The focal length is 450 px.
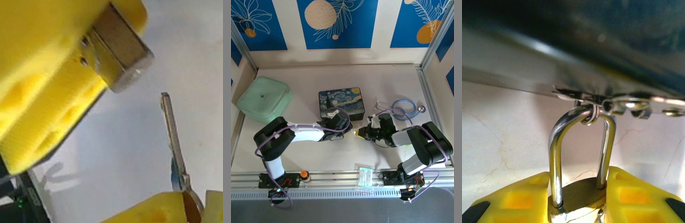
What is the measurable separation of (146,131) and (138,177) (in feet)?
0.09

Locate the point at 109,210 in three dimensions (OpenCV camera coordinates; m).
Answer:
(0.000, 0.053, 0.256)

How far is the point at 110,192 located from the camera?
9.74 inches

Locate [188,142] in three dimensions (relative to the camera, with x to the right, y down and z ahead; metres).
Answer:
(0.026, 0.010, 0.148)

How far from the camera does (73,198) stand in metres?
0.34

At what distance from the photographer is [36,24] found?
0.09m

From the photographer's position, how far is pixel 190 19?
0.13m

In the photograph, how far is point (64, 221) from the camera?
39.2cm

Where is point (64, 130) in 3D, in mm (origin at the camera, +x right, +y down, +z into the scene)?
(-14, 6, 141)

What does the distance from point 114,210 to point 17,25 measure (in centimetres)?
17.3

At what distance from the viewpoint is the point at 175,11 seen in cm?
14.1

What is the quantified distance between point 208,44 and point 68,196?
25.4cm

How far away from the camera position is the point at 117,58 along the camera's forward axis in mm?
97

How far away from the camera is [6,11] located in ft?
0.28

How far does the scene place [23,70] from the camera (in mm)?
87
